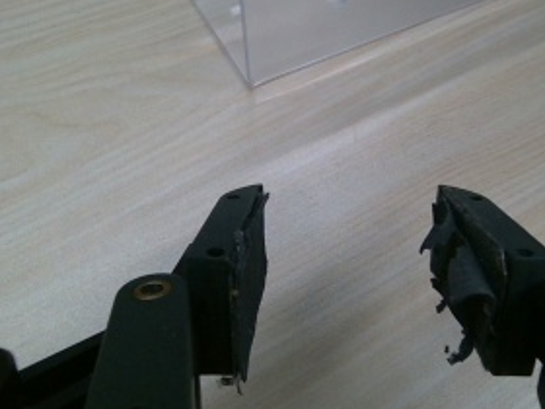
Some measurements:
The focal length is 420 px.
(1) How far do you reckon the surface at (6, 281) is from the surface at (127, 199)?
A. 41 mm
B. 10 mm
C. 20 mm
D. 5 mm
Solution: A.
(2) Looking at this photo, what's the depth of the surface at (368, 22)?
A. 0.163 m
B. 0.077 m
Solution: A.
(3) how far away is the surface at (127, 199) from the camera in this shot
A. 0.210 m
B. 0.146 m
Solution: B.
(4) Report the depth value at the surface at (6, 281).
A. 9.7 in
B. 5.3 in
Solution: B.
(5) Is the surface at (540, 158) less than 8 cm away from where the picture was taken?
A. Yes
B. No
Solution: B.
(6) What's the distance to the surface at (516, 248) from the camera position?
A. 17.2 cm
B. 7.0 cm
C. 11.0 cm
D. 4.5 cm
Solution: B.
